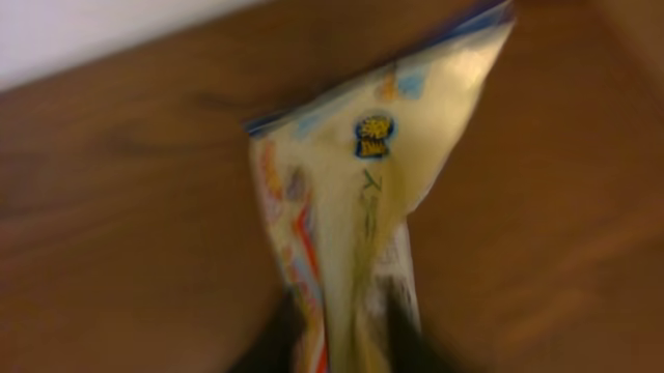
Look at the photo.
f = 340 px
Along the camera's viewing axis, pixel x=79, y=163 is 10.0 in out.
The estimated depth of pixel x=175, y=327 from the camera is 9.1 in.
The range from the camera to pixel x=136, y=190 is 9.9 in.
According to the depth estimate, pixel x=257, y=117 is 10.8 in from the camera.
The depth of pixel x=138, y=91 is 10.7 in.
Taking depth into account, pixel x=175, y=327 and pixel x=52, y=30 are 9.5 in apart.
